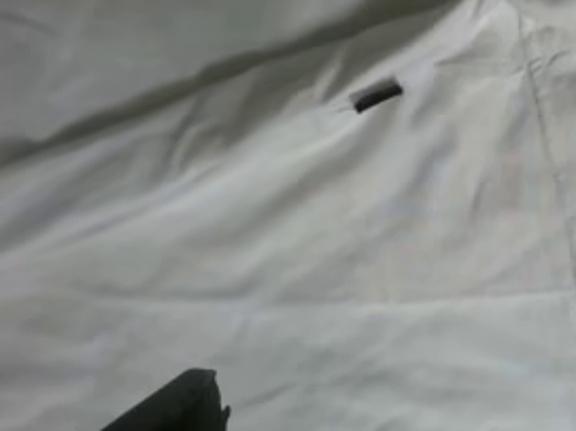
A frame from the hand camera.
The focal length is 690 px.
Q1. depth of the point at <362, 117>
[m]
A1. 0.242 m

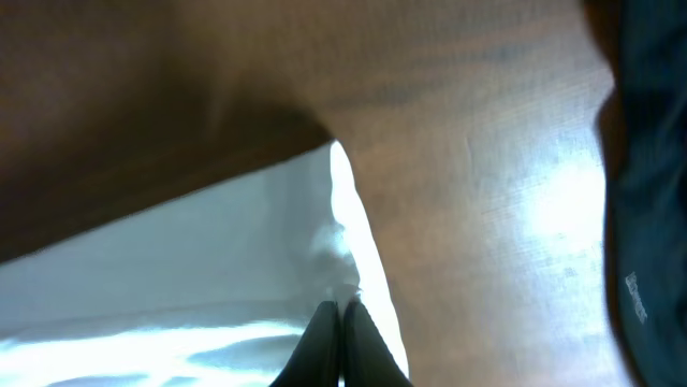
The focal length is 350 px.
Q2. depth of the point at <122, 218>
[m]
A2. 0.218 m

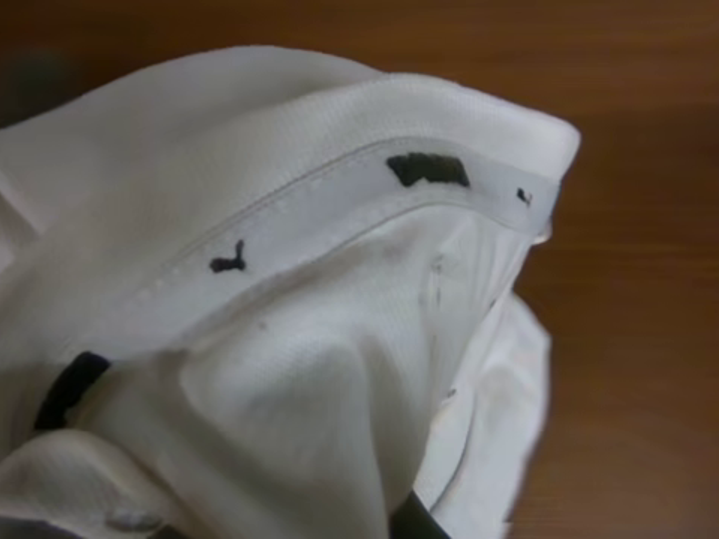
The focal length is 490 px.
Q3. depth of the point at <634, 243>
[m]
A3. 0.282 m

